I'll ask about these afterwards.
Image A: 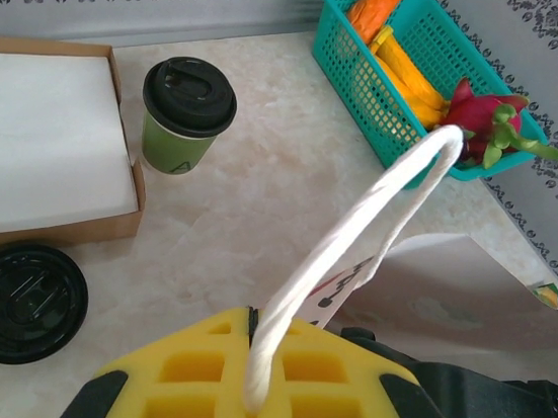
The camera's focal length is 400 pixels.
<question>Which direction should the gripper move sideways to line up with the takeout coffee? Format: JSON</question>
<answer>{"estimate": "left"}</answer>
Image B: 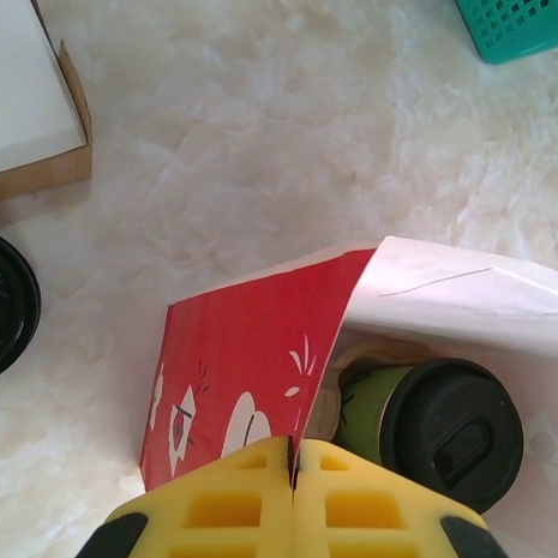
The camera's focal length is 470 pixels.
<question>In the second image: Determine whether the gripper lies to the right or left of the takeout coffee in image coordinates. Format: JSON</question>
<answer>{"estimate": "left"}</answer>
